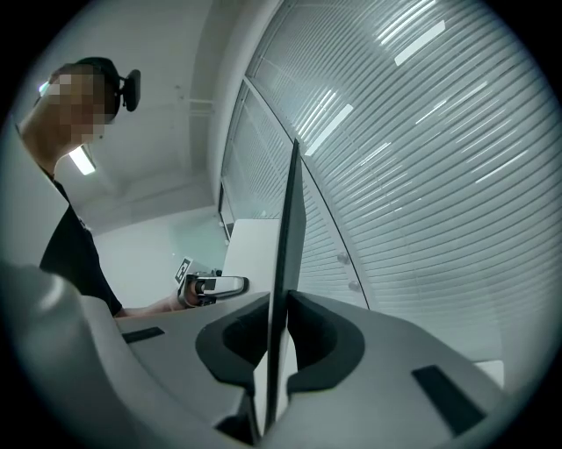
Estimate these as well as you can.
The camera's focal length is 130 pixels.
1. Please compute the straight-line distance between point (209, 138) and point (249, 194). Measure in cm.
About 161.4 centimetres.
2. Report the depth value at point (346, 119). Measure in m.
About 0.336 metres.
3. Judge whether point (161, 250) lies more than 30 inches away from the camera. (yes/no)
Yes.
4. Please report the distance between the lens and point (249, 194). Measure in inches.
About 40.5 inches.
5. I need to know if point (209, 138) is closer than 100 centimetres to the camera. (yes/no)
No.
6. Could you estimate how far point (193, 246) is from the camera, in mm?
About 1951 millimetres.
